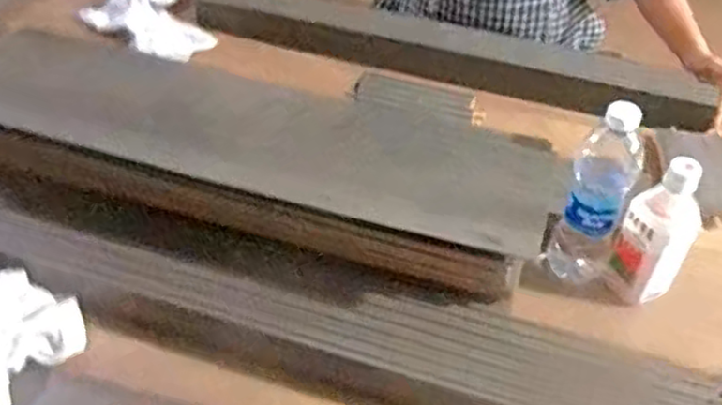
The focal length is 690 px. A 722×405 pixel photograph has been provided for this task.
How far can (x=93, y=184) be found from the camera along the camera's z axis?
763 millimetres

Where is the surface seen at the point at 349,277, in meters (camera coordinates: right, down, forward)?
(-0.012, 0.078, 0.715)

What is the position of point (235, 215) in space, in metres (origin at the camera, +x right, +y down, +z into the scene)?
(-0.130, 0.014, 0.718)

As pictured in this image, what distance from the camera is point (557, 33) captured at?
1.241 m

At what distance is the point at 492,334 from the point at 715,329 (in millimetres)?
305

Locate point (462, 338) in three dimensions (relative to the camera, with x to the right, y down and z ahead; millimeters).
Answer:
(102, 137, 682)

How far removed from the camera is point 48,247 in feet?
2.468

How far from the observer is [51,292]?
734mm

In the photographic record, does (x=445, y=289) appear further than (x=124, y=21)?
No

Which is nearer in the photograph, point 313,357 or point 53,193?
point 313,357

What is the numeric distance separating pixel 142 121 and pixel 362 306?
30.5 cm

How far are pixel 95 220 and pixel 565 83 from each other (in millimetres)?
719

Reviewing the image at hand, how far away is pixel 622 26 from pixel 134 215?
3.784 ft

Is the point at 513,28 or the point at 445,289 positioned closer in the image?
the point at 445,289

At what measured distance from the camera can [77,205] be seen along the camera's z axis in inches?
30.45

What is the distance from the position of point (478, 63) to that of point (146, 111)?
22.44 inches

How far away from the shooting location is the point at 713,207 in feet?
2.993

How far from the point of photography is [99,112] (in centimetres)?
73.6

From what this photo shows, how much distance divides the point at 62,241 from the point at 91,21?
625 mm

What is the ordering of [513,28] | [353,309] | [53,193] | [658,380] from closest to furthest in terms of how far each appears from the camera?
[658,380]
[353,309]
[53,193]
[513,28]

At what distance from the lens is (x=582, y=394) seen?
637 millimetres

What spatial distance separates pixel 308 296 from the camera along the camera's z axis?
70.8 cm

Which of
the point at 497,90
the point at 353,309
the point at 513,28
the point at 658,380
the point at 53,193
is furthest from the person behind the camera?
the point at 513,28
